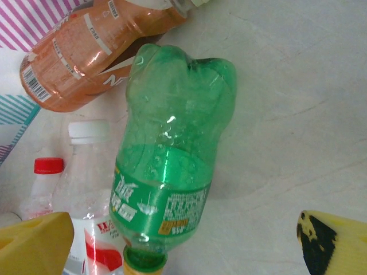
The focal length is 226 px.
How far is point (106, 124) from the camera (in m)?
0.182
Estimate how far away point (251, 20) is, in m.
0.132
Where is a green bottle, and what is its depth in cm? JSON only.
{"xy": [172, 167], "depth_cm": 11.3}
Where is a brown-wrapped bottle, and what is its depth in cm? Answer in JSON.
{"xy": [91, 46], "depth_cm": 14.5}
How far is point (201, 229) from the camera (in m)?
0.172
